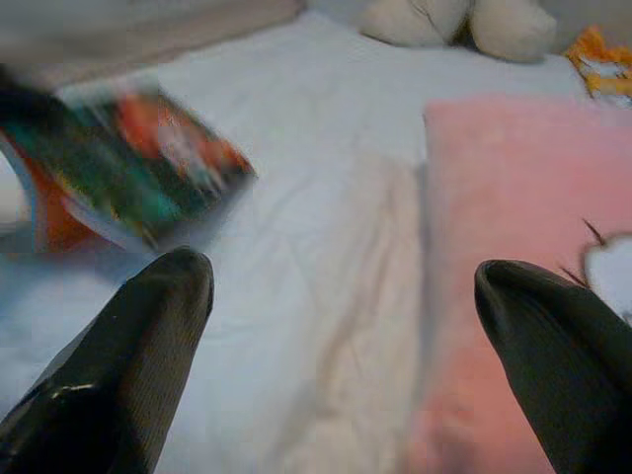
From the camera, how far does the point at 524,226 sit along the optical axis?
22.2cm

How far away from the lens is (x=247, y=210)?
0.41 metres

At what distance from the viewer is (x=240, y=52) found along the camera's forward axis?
86.1cm

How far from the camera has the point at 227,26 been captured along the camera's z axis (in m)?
0.97

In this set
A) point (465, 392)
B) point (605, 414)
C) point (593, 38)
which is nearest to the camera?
point (605, 414)

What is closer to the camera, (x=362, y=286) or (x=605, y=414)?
(x=605, y=414)

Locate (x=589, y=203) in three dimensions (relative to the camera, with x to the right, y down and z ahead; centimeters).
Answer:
(15.5, -1.8, 22.6)

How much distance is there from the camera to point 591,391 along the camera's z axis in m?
0.06

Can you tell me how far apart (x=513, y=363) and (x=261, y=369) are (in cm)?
21.6

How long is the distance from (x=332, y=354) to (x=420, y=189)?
25.4cm

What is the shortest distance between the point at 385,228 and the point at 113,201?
0.802ft

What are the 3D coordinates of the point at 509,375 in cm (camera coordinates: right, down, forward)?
(4.5, 3.2, 9.2)

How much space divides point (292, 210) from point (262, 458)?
23.2 centimetres

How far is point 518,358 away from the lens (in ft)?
0.28

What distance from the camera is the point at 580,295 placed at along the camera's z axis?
7.4 cm

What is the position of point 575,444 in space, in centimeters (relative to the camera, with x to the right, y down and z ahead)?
(4.5, 3.6, 6.9)

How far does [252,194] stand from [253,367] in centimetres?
20.6

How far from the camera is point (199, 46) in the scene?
0.87m

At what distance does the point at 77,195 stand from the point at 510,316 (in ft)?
0.98

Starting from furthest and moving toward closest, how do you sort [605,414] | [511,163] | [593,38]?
[593,38] > [511,163] > [605,414]

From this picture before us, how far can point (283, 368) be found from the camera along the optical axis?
280 millimetres

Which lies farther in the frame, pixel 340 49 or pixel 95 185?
pixel 340 49

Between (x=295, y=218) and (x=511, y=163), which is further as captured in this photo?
(x=295, y=218)
